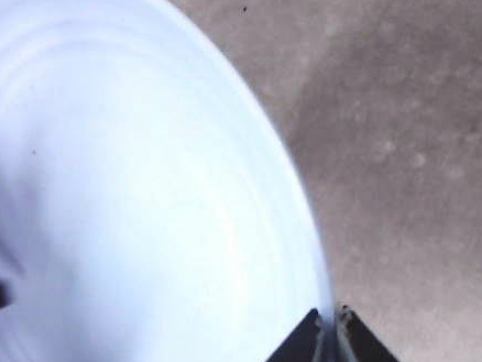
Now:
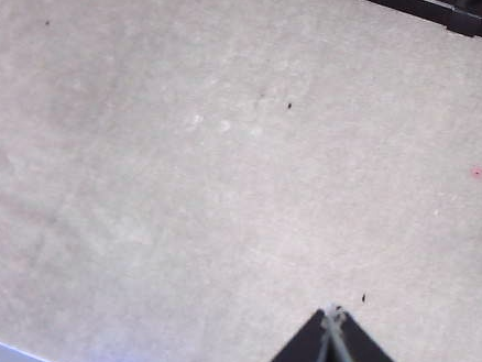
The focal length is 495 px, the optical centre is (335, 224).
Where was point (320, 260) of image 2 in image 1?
out of view
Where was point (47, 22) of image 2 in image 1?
[245, 8]
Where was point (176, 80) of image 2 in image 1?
[373, 97]
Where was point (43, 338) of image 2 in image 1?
hidden
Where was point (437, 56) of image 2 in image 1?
out of view
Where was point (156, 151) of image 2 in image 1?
[338, 177]
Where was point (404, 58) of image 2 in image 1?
out of view
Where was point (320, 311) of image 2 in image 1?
on the gripper
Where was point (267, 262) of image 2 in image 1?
[439, 331]
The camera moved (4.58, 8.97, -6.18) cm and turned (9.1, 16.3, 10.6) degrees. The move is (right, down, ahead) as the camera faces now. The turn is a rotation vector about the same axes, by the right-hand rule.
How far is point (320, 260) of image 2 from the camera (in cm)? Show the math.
Match in image 1: out of view, so can't triangulate
Depth by eye ≈ 38.8 cm
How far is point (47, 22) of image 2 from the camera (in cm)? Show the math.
Match in image 1: (245, 8)
Lens distortion: small
With the camera's turn undone = (245, 8) rotated by (-9.1, -16.3, -10.6) degrees = (62, 113)
Disparity in y = 113 - 22 = 91 px
Pixels from centre = 113 - 224 = -111 px
Depth = (focal length * move down - pixels from centre * move ahead) / disparity = (495 * 8.97 - (-111) * (-6.18)) / 91 = (4440.15 - 685.98) / 91 = 3754.17 / 91 = 41.3 cm
